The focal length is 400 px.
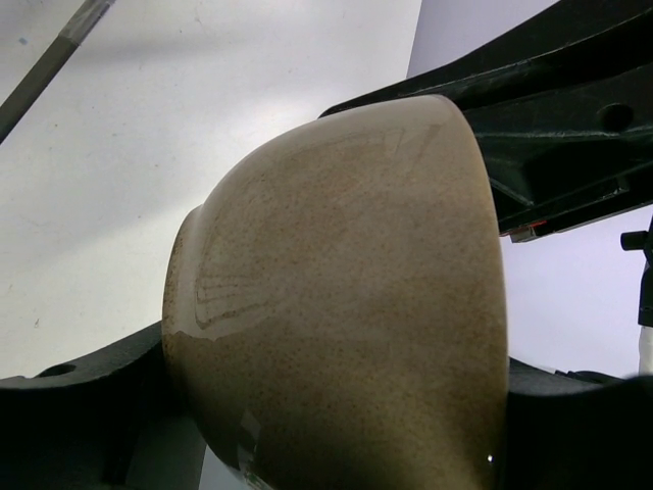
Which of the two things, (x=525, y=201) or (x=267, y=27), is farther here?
(x=267, y=27)

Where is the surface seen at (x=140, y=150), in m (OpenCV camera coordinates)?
(-0.133, -0.070, 0.285)

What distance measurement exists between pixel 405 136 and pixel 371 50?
0.46 m

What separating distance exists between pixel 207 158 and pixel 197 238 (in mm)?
273

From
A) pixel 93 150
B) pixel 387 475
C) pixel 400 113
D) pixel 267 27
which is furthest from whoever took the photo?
pixel 267 27

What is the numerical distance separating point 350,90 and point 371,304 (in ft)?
1.51

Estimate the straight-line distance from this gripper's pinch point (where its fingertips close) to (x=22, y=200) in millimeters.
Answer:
199

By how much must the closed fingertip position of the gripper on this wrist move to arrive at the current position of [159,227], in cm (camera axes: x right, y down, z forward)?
(-13.1, -3.5, 17.9)

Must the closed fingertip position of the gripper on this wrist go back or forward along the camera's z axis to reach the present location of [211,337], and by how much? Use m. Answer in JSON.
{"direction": "back", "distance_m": 0.070}

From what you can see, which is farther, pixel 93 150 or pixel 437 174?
pixel 93 150

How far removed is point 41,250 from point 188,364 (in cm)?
23.8

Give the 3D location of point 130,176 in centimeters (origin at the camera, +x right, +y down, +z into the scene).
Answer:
(-14.1, -5.2, 28.8)

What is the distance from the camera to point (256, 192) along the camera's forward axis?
0.09 meters

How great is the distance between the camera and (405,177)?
0.08 metres

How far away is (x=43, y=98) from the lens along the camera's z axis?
8.77 inches

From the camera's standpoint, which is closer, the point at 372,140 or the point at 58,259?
the point at 372,140

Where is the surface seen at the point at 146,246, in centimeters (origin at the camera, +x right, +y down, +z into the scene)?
(-14.6, -0.1, 32.6)

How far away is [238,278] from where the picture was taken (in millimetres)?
79

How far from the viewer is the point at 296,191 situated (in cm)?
8.2

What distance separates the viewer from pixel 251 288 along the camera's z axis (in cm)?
7.7

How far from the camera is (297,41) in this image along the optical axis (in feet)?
1.22

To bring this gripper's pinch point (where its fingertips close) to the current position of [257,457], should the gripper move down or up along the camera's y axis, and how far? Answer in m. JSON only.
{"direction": "down", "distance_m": 0.022}

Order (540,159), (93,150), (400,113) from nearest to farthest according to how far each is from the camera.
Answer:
(400,113) → (540,159) → (93,150)

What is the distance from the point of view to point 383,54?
1.688 ft

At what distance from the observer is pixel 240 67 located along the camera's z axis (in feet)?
1.08

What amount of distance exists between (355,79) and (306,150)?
43.7 centimetres

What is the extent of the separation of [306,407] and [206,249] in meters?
0.04
